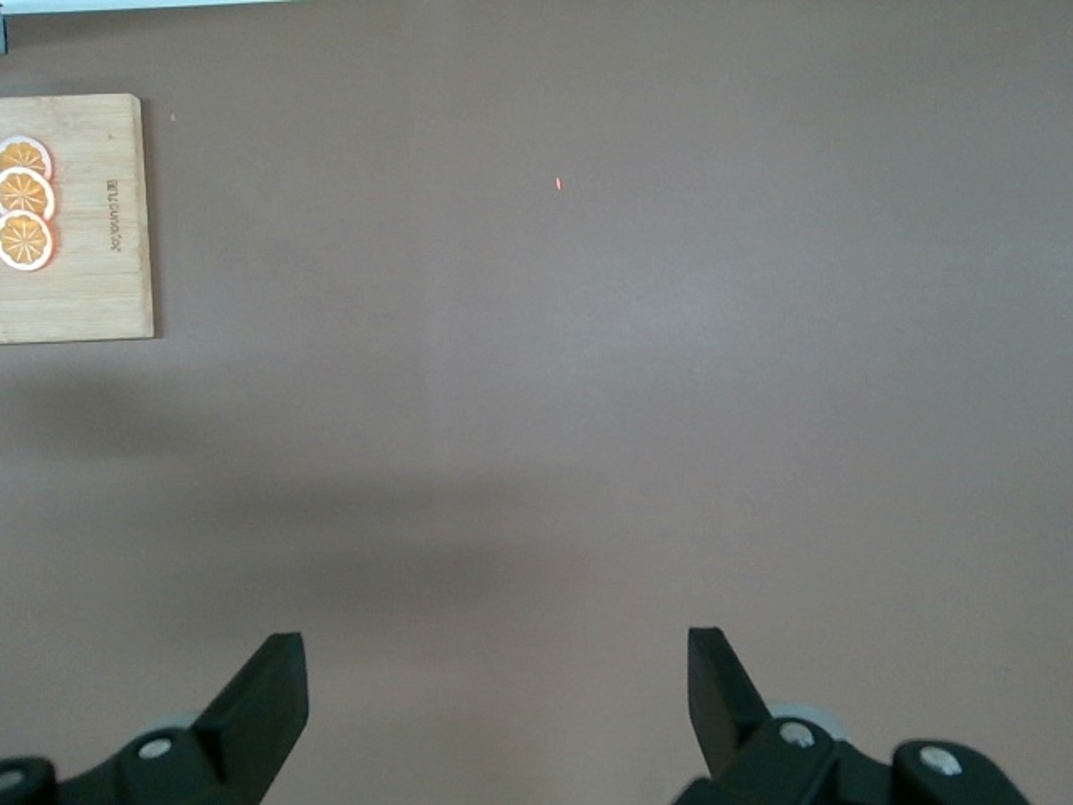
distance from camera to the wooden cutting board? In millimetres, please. ~638 mm
